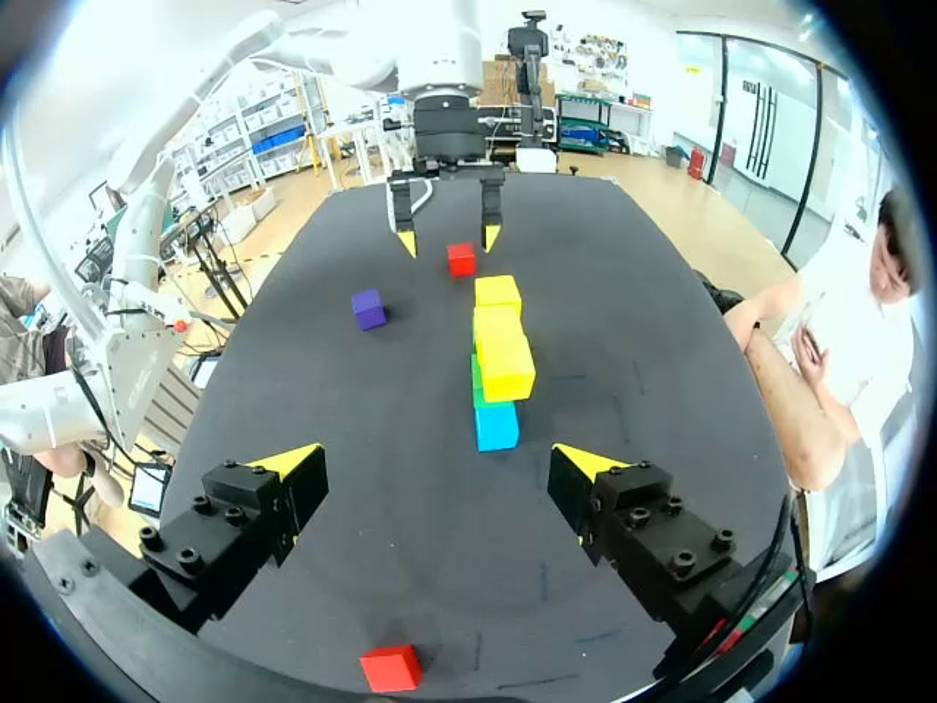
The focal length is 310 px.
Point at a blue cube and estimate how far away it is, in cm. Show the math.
Location: (495, 418)
Opposite edges: (476, 427), (517, 425)
Span in pixels = √((517 - 476)² + (427 - 425)²) = 41 px
True span ≈ 3.0 cm
Depth = focal length · true span / span in pixels = 310 · 3.0 / 41 = 22.7 cm
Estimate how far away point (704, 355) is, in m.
0.27
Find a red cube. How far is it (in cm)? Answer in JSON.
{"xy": [460, 252], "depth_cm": 37.3}
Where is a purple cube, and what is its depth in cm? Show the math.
Location: (366, 303)
Opposite edges: (362, 291), (374, 327)
Span in pixels = √((374 - 362)² + (327 - 291)²) = 38 px
True span ≈ 4.2 cm
Depth = focal length · true span / span in pixels = 310 · 4.2 / 38 = 34.3 cm
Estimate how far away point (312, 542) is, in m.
0.19
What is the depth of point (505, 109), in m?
2.81
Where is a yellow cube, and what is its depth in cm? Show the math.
Location: (492, 289)
Opposite edges: (476, 295), (519, 295)
Span in pixels = 519 - 476 = 43 px
True span ≈ 3.1 cm
Depth = focal length · true span / span in pixels = 310 · 3.1 / 43 = 22.3 cm
